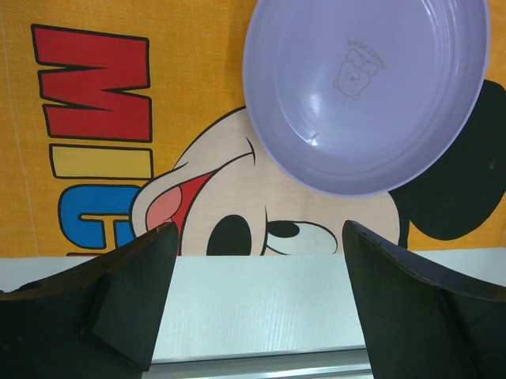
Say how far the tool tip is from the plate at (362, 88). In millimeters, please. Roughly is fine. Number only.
174
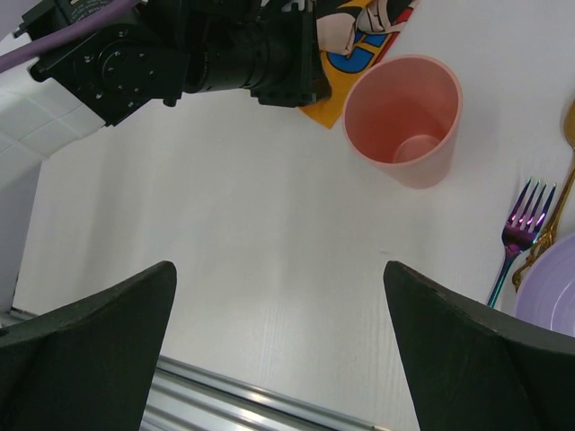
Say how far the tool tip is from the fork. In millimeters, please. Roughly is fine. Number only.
273
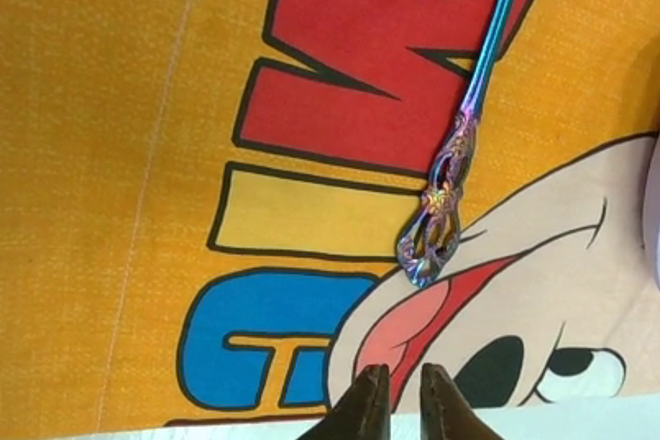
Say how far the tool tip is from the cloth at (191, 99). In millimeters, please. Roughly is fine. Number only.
85
